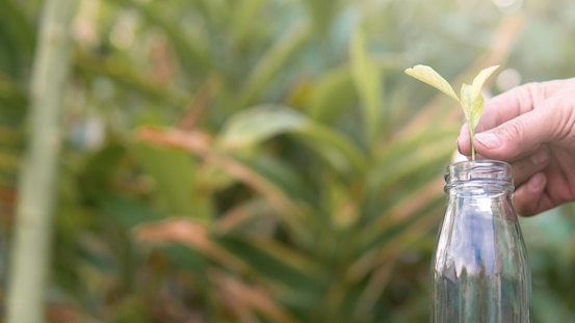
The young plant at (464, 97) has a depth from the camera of 30.7 inches.
